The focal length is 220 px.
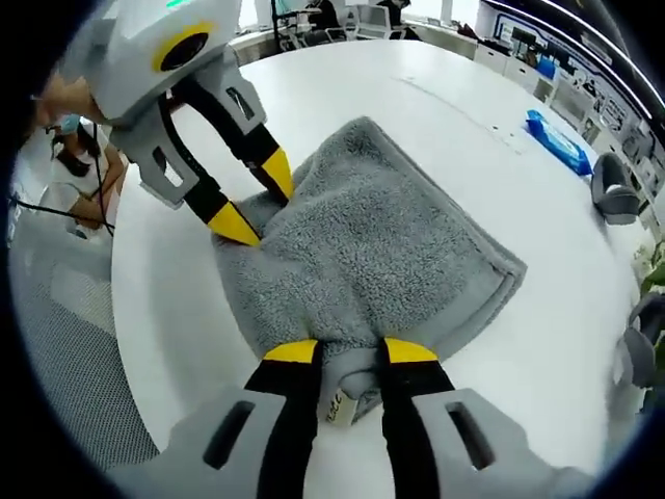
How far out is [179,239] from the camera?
0.564 ft

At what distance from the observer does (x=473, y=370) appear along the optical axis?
0.381 ft

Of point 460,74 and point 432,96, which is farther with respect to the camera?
point 460,74

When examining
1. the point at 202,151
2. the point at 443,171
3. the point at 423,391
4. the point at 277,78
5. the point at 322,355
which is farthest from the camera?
the point at 277,78

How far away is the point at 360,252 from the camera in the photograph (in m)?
0.14

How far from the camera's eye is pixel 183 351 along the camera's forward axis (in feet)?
0.40

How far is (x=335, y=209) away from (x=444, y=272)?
0.08 meters

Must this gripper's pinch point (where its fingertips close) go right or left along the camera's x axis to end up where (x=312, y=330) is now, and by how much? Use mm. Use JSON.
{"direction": "left", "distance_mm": 31}

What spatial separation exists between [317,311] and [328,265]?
1.18 inches

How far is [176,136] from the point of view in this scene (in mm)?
86

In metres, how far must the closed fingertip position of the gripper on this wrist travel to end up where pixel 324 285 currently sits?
0.04

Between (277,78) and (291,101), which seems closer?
(291,101)

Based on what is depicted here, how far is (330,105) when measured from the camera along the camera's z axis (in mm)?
274

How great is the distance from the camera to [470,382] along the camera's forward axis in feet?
0.37

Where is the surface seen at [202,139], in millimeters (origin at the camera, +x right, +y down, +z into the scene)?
(-218, -156, 257)

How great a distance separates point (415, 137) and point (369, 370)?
0.24 metres

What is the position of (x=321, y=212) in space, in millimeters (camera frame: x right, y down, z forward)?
(-16, -20, 149)

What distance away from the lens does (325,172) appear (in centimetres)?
16.6

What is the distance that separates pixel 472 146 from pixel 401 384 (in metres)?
0.28

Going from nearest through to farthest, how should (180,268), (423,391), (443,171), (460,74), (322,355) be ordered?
(423,391)
(322,355)
(180,268)
(443,171)
(460,74)

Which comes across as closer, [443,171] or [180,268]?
[180,268]

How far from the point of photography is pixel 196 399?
4.13 inches

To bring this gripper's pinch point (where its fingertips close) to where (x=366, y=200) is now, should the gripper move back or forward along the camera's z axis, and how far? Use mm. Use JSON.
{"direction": "forward", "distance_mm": 24}

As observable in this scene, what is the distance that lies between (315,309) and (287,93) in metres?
0.36

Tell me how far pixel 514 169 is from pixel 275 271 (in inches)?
11.85

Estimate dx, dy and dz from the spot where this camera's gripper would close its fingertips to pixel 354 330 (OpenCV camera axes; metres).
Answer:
(-0.005, -0.004, -0.007)

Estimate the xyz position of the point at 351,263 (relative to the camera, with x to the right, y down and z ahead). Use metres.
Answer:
(0.005, 0.014, 0.138)
